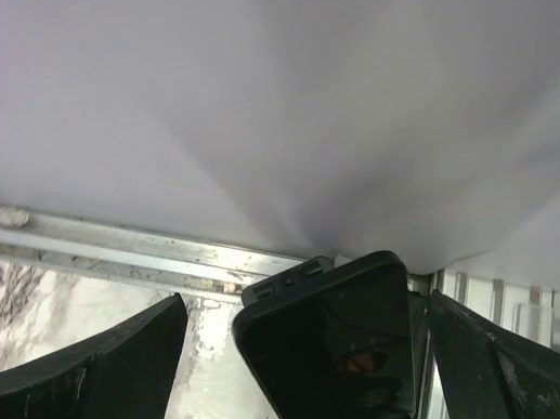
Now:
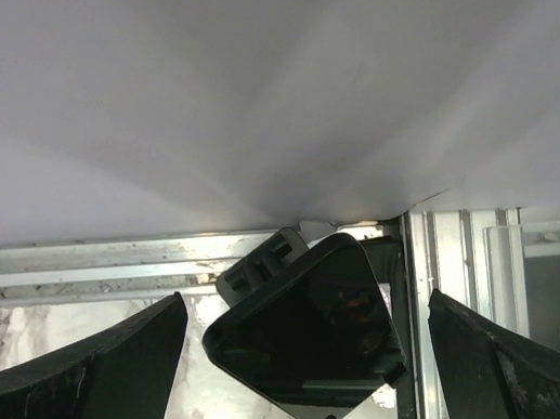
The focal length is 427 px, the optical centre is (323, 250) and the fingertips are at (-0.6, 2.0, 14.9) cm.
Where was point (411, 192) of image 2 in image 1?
[452, 245]
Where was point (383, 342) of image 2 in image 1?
[389, 400]
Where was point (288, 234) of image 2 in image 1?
[324, 262]
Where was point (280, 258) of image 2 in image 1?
[310, 277]
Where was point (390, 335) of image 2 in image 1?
[398, 393]
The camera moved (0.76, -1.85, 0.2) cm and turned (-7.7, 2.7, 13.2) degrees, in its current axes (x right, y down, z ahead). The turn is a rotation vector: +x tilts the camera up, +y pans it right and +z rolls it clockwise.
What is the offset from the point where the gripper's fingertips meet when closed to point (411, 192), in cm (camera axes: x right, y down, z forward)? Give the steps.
Match in image 1: (452, 245)
Lens distortion: small
With the camera's turn undone = (452, 245) rotated by (7.7, -2.7, -13.2) degrees = (421, 161)
Parallax in y = 161 − 192 = -31 px
Pixels from centre = 161 − 250 = -89 px
Depth = (focal length × move down − pixels from centre × move ahead) / parallax = (427 × (-1.85) − (-89) × 0.2) / (-31) = (-789.95 − (-17.8)) / (-31) = -772.15 / (-31) = 24.9 cm
Right of the camera = (x − centre x) × depth / focal length = (411 − 323) × 24.9 / 427 = 5.1 cm
Down from the camera = (y − centre y) × depth / focal length = (192 − 250) × 24.9 / 427 = -3.4 cm
Offset = (right, down, depth) − fingertips = (5.1, -3.4, 24.9) − (-0.6, 2.0, 14.9) = (5.7, -5.4, 10.0) cm
Is that point where the fingertips would close? no
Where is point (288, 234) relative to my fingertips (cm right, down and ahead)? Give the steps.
Match in image 1: (324, 262)
Lens distortion: small
With the camera's turn undone = (324, 262) rotated by (7.7, -2.7, -13.2) degrees = (300, 207)
Parallax in y = 207 − 234 = -27 px
Pixels from centre = 207 − 250 = -43 px
Depth = (focal length × move down − pixels from centre × move ahead) / parallax = (427 × (-1.85) − (-43) × 0.2) / (-27) = (-789.95 − (-8.6)) / (-27) = -781.35 / (-27) = 28.9 cm
Right of the camera = (x − centre x) × depth / focal length = (288 − 323) × 28.9 / 427 = -2.4 cm
Down from the camera = (y − centre y) × depth / focal length = (234 − 250) × 28.9 / 427 = -1.1 cm
Offset = (right, down, depth) − fingertips = (-2.4, -1.1, 28.9) − (-0.6, 2.0, 14.9) = (-1.8, -3.1, 14.0) cm
Is that point where the fingertips would close? no
